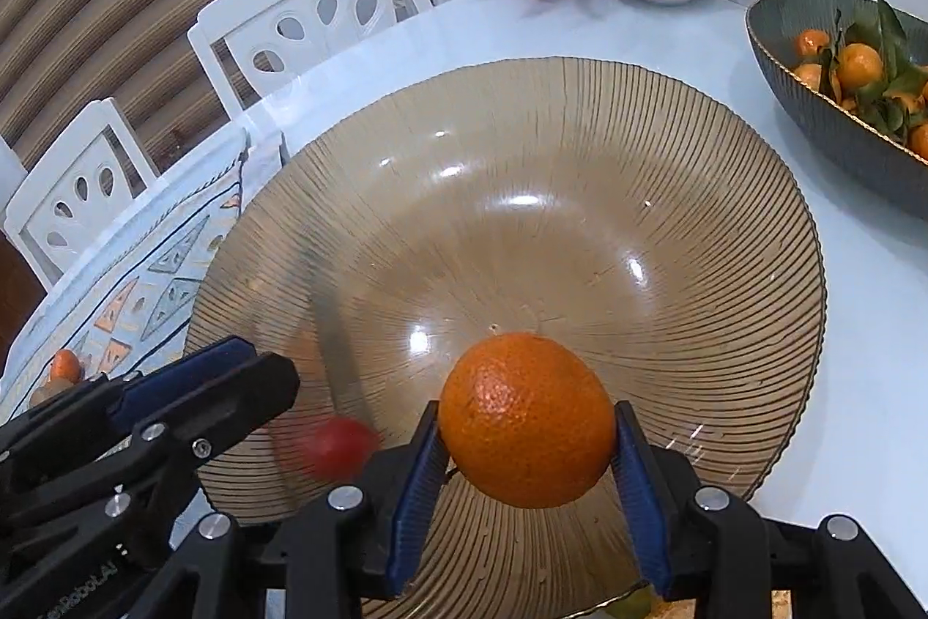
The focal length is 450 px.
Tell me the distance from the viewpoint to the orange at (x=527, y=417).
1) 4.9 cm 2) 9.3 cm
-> 2
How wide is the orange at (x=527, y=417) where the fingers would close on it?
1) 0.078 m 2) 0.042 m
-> 2
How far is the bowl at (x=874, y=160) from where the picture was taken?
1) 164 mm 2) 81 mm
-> 1
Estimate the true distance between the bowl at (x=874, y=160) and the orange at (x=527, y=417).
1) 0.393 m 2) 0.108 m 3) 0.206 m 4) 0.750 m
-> 3
